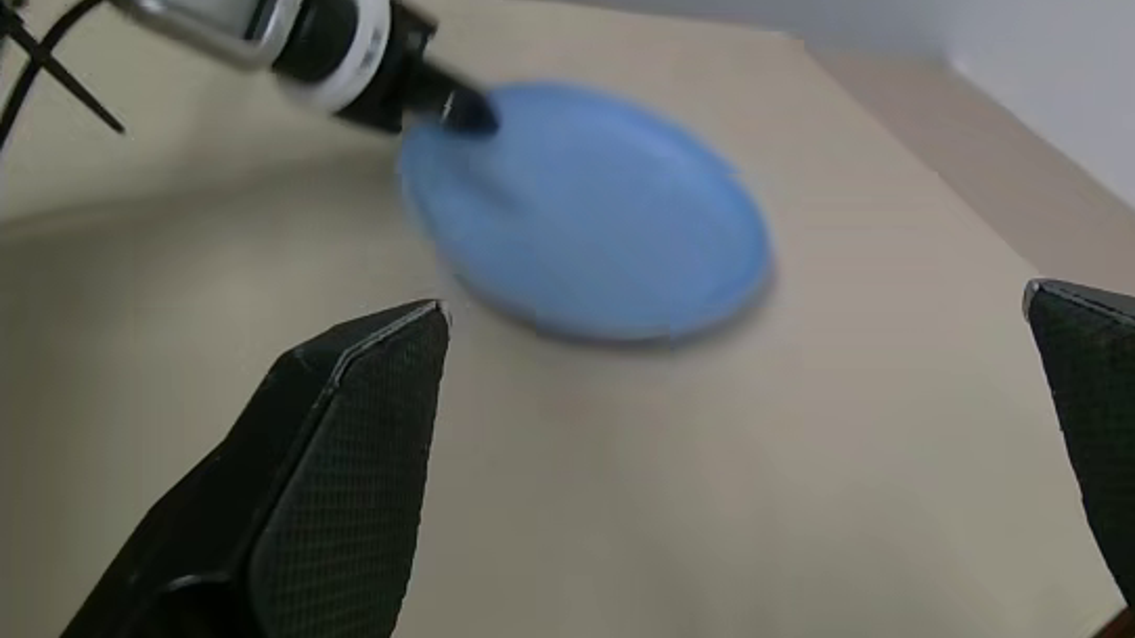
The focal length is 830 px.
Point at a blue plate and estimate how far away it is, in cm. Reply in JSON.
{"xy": [589, 220], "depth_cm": 45.4}
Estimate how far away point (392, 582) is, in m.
0.08
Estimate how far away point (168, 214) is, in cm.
36.8
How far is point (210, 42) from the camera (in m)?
0.32
